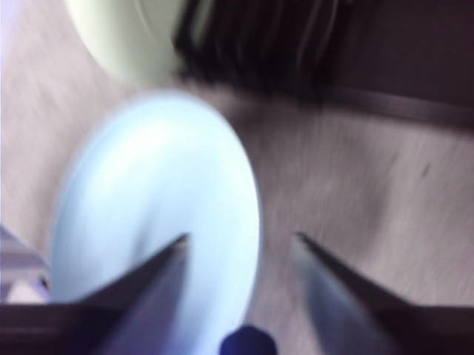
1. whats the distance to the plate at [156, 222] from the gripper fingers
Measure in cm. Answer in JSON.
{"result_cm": 15}
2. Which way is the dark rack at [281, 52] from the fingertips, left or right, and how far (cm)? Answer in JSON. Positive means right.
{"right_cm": 4}
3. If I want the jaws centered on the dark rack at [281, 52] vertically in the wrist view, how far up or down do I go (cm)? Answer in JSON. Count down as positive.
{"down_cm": -7}
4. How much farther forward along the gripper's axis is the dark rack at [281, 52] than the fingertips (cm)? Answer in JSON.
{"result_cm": 24}
